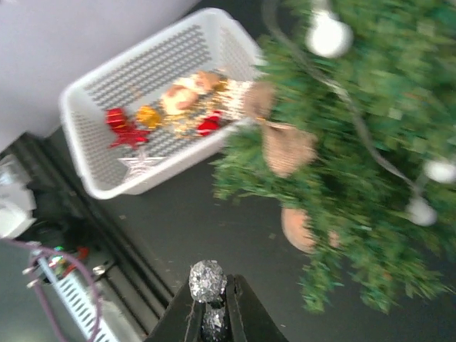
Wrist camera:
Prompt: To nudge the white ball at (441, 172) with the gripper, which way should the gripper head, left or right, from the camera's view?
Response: right

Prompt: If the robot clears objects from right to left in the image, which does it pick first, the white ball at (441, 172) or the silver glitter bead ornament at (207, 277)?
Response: the white ball

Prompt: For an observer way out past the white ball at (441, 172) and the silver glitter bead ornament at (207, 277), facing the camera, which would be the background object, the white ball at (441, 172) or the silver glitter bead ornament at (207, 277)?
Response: the silver glitter bead ornament

